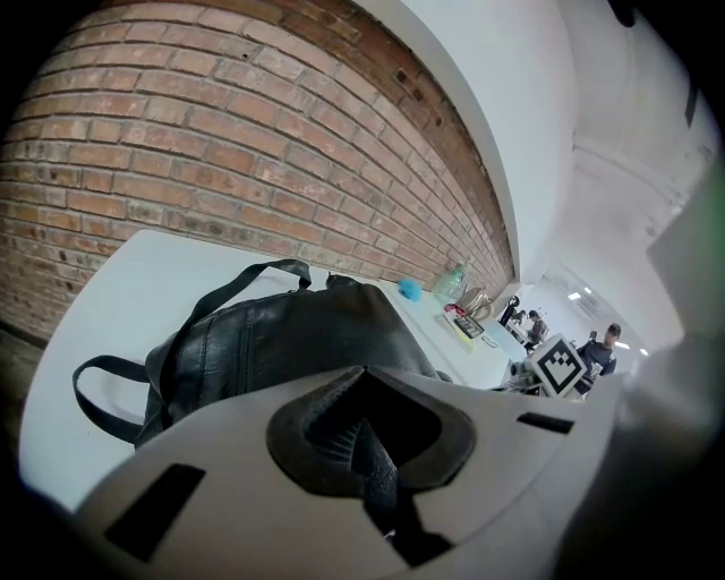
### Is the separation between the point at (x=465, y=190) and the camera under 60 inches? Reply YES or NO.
YES

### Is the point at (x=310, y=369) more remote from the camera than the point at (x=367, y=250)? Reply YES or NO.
NO

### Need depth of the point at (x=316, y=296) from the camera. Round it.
9 inches

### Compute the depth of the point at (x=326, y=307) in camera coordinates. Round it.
8 inches

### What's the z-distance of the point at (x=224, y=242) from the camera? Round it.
15 inches

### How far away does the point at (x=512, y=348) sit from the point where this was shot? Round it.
45 inches

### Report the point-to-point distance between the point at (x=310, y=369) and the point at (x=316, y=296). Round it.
4 inches

